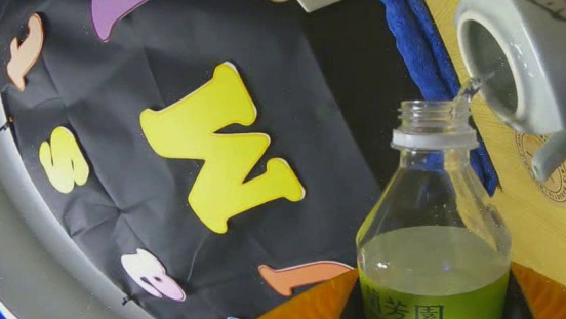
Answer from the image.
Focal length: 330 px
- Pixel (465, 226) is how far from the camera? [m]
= 0.089
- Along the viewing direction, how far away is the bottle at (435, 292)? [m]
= 0.086
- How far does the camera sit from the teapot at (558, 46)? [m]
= 0.061
